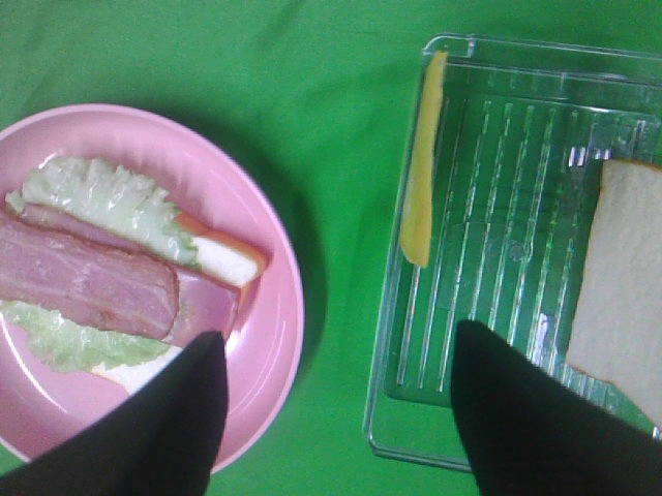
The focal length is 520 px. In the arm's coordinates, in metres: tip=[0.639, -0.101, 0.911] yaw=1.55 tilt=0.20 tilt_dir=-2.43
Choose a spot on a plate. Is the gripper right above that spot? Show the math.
Plate: pixel (49, 405)
Where the gripper would land: (365, 221)
Gap right in the picture: about -0.184 m
Gap up in the picture: about -0.113 m
Picture right, in the arm's axes = (cos(yaw), sin(yaw)) = (cos(1.55), sin(1.55)) = (0.021, 1.000)
Picture up, in the arm's axes = (-sin(yaw), cos(yaw)) = (-1.000, 0.021)
Move = gap right * picture right + gap up * picture up = -0.184 * (0.021, 1.000) + (-0.113) * (-1.000, 0.021) = (0.109, -0.186) m
Goal = tip + move = (0.639, -0.101) + (0.109, -0.186) = (0.748, -0.287) m
Distance to move = sqrt(0.109^2 + (-0.186)^2) = 0.216 m
Lined up (within 0.02 m)? 0.216 >= 0.02, so no
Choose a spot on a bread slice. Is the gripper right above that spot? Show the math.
Bread slice: pixel (617, 324)
Where the gripper would land: (365, 221)
Gap right in the picture: about 0.116 m
Gap up in the picture: about -0.035 m
Picture right, in the arm's axes = (cos(yaw), sin(yaw)) = (cos(1.55), sin(1.55)) = (0.021, 1.000)
Picture up, in the arm's axes = (-sin(yaw), cos(yaw)) = (-1.000, 0.021)
Move = gap right * picture right + gap up * picture up = 0.116 * (0.021, 1.000) + (-0.035) * (-1.000, 0.021) = (0.037, 0.115) m
Goal = tip + move = (0.639, -0.101) + (0.037, 0.115) = (0.676, 0.014) m
Distance to move = sqrt(0.037^2 + 0.115^2) = 0.121 m
Lined up (within 0.02 m)? 0.121 >= 0.02, so no
